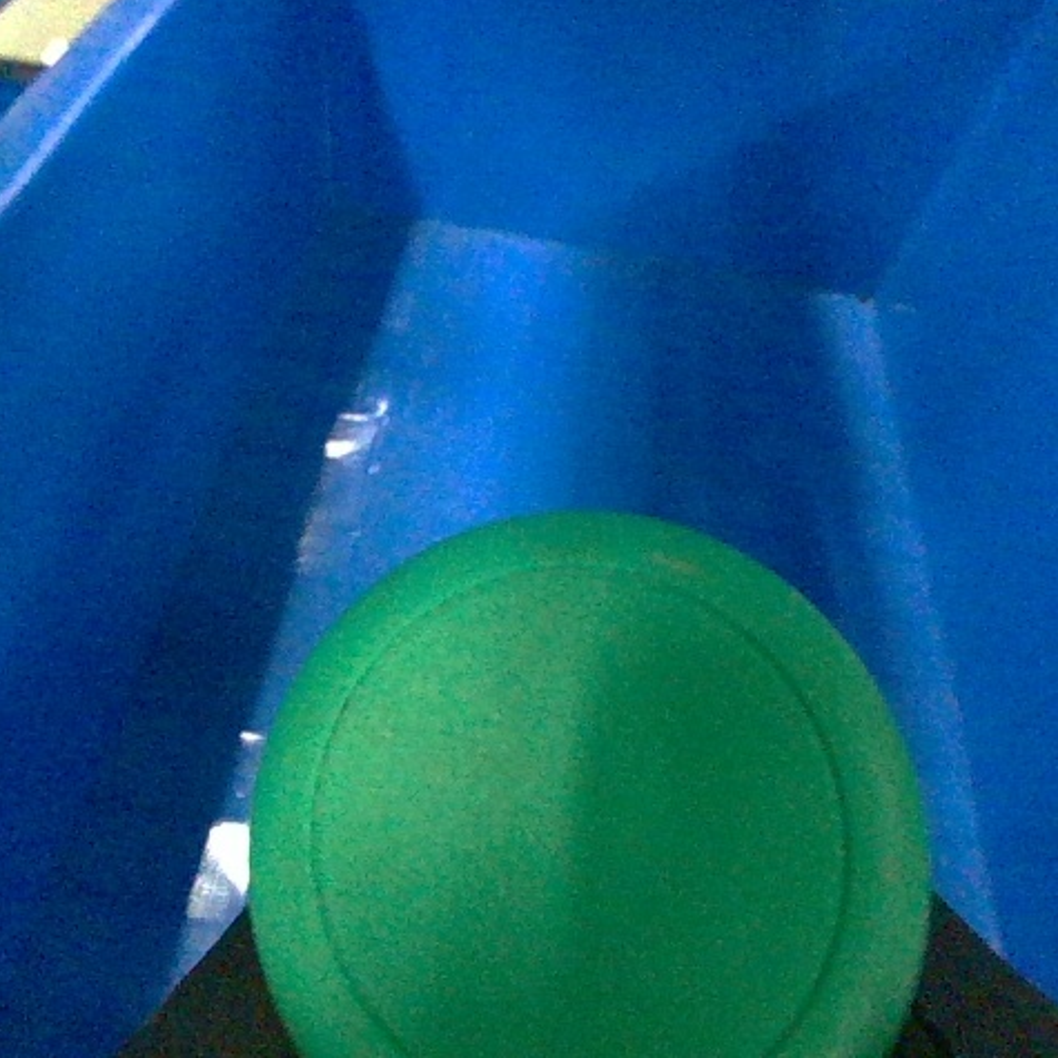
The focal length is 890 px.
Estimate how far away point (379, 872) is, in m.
0.062
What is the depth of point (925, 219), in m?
0.450
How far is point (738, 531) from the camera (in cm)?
39.2
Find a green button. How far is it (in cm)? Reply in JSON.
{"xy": [593, 796], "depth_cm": 6.3}
